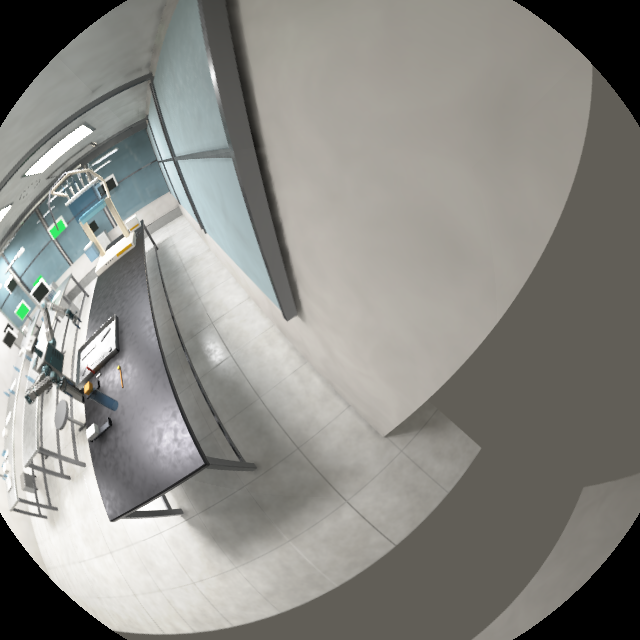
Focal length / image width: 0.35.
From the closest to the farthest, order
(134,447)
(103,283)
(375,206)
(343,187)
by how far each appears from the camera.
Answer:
(375,206) < (343,187) < (134,447) < (103,283)

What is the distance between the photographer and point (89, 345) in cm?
145.1

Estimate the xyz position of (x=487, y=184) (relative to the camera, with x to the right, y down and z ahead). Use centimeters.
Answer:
(26.0, -21.0, 23.6)

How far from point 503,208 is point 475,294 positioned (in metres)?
0.189

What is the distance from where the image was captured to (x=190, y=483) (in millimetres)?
1446

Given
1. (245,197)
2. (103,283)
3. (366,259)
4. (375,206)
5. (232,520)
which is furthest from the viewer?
(103,283)

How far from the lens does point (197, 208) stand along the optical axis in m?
1.960

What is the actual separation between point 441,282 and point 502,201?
0.232m

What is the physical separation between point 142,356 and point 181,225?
4.911m

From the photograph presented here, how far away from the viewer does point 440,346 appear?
555mm

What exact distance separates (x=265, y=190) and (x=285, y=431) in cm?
176.5

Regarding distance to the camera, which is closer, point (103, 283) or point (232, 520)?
point (232, 520)

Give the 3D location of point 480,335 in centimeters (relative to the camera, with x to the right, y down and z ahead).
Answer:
(36.2, 3.5, 41.8)

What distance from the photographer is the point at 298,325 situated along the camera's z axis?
1.629m

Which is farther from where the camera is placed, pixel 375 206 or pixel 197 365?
pixel 197 365

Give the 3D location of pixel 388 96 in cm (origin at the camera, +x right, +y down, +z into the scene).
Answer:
(12.1, -39.5, 24.3)

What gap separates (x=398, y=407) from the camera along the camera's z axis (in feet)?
3.389

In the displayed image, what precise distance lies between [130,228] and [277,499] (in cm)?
420.7

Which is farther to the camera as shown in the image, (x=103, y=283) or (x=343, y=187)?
(x=103, y=283)

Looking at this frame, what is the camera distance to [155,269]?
360.6 centimetres

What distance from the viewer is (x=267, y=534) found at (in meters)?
1.188

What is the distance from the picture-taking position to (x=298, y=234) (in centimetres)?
82.6

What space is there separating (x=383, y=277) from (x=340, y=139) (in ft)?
1.234
